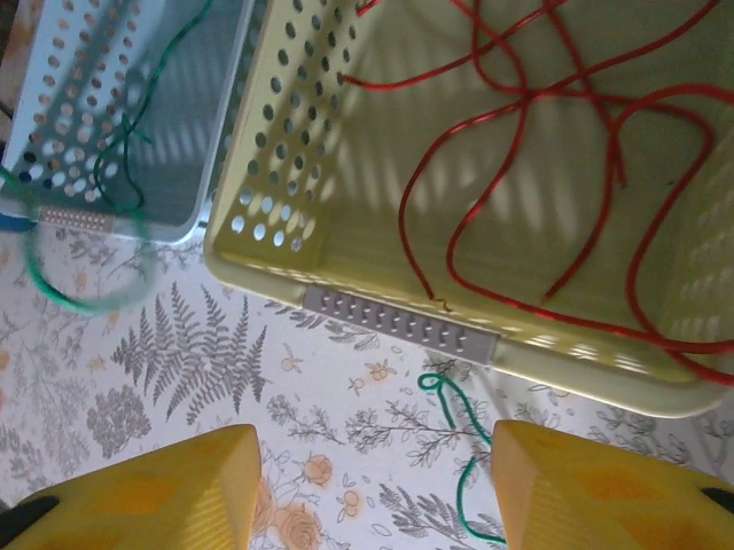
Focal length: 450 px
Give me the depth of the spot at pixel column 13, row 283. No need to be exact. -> 0.44 meters
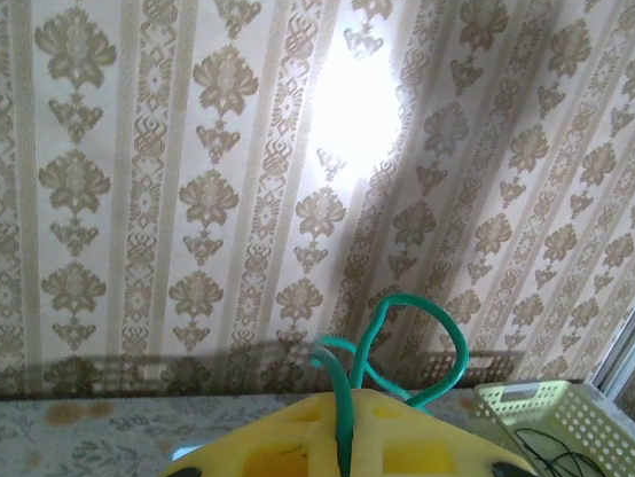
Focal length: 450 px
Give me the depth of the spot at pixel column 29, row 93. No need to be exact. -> 0.45 meters
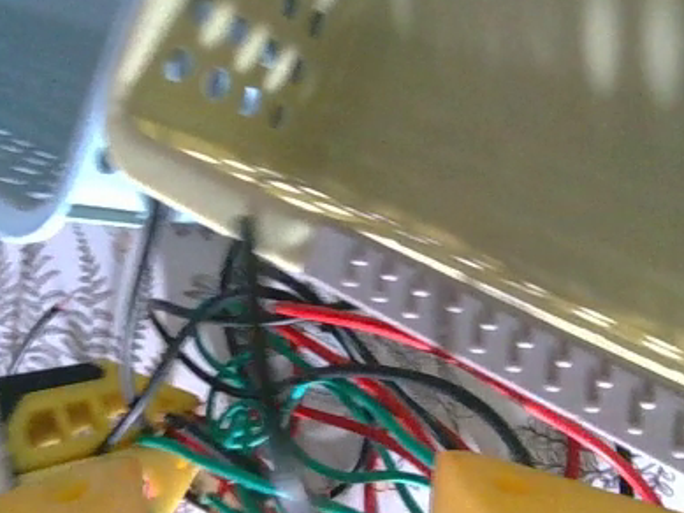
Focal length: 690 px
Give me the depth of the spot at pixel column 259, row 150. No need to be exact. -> 0.20 meters
